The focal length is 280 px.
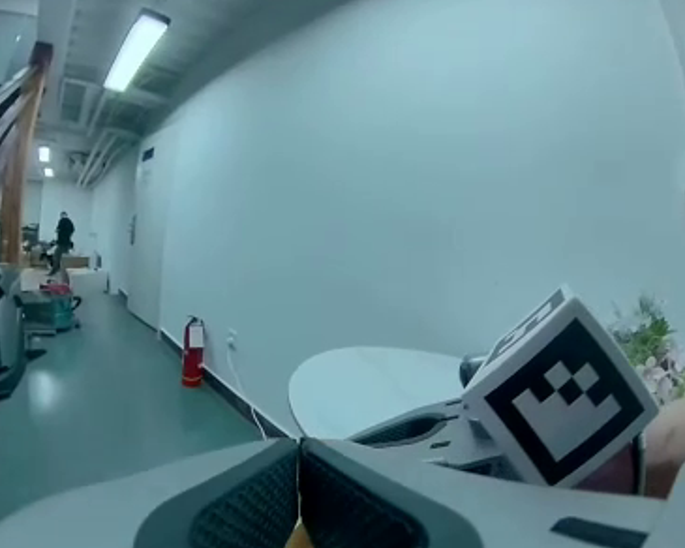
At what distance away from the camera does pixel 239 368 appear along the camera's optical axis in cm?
152.6

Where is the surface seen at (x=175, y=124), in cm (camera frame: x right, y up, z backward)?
(-154.3, 147.6, -229.4)

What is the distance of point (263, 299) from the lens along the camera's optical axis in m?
1.41

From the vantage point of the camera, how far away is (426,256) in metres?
0.93

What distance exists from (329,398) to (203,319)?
162.3cm

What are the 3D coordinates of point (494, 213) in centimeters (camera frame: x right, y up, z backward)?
(45.2, 18.3, -81.4)

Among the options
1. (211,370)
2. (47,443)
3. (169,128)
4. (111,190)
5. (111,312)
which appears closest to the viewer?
(47,443)

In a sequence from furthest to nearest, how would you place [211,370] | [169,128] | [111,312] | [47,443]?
1. [111,312]
2. [169,128]
3. [211,370]
4. [47,443]

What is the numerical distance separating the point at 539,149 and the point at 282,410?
57.69 inches

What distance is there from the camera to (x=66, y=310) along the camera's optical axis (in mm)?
1911

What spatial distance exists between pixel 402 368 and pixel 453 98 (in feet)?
2.89

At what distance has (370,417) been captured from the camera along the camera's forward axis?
42.5 cm

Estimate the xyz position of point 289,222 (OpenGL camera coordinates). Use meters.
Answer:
(-0.243, 0.246, -1.319)

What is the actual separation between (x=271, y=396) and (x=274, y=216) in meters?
0.93

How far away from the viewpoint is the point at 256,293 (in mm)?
1449

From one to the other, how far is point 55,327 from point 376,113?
304.5 cm

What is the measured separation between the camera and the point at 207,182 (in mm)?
1832

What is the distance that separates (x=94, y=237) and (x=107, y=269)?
0.80 metres

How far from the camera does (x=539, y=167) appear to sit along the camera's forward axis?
0.74 m

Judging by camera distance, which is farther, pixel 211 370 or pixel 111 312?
pixel 111 312

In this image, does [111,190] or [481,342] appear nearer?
[481,342]

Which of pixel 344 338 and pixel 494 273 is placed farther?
pixel 344 338

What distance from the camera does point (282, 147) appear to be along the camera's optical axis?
137.5 centimetres
